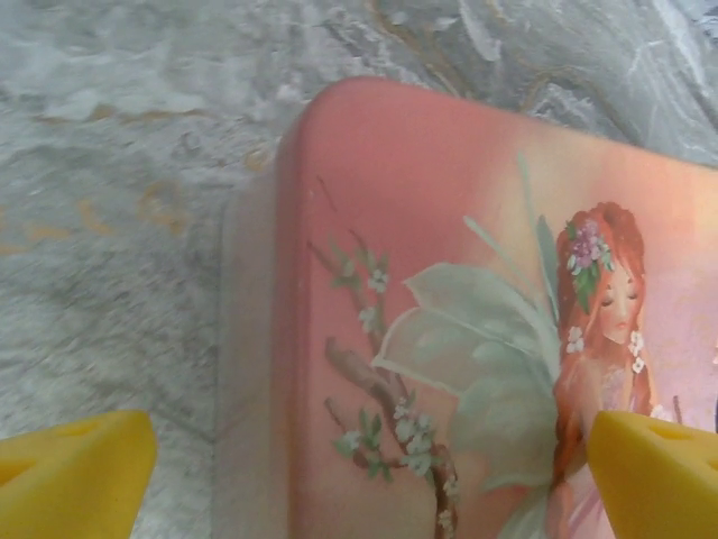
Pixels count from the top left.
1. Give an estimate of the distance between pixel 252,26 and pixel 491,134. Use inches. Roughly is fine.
About 4 in.
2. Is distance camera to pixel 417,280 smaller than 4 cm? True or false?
false
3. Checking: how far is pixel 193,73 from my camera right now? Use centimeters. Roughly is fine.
14 cm or so.
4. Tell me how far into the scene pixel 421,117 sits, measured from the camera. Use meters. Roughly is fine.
0.08 m or so.
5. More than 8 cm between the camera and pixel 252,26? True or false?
true
